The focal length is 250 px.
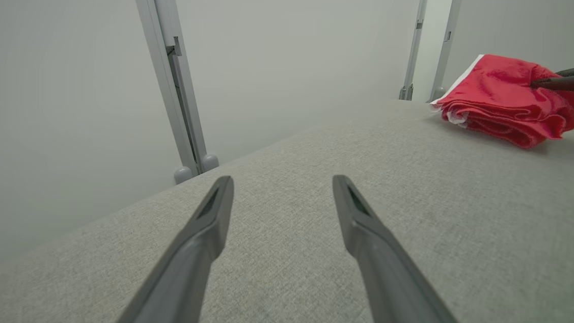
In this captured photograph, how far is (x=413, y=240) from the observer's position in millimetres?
210

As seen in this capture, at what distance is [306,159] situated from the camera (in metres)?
0.354

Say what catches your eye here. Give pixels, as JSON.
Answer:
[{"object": "garment", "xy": [498, 98]}]

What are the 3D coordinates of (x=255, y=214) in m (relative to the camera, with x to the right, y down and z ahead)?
(-0.030, 0.052, 0.243)

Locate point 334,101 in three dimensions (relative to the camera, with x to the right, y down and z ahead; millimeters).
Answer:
(171, -216, 901)

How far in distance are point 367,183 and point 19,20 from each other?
20.38 inches

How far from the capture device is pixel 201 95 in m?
0.559

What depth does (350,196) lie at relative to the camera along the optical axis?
0.298 ft

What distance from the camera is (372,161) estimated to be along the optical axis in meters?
0.343

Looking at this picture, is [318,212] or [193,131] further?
[193,131]

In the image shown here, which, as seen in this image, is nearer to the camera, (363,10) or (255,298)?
(255,298)

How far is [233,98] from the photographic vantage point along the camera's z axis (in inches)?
24.25

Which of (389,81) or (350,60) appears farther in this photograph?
(389,81)

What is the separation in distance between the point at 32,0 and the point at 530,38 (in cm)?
118.1

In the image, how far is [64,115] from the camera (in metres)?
0.397

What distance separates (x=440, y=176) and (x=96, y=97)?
54.4 centimetres

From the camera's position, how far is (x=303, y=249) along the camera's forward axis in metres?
0.200

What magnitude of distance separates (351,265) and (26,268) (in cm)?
26.8
